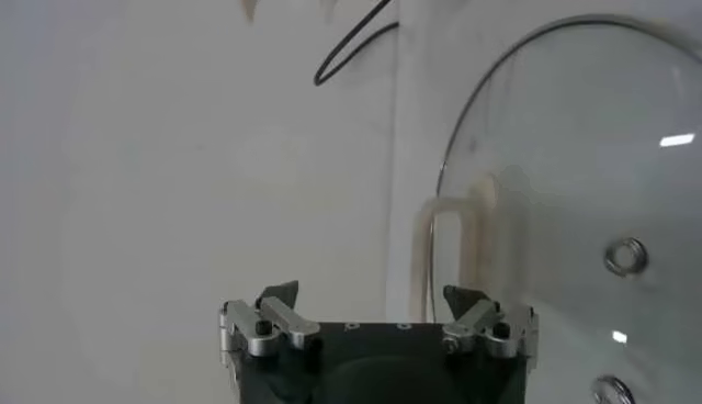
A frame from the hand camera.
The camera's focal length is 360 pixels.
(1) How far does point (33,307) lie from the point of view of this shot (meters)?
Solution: Roughly 0.474 meters.
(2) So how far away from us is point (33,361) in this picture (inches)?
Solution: Roughly 18.6 inches.
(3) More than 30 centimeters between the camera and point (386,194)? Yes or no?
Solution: Yes.
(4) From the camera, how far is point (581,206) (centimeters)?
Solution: Roughly 18.8 centimeters.
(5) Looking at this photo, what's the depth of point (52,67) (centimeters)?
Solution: Roughly 47.6 centimeters.
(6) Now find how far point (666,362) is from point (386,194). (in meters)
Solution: Roughly 0.414 meters.
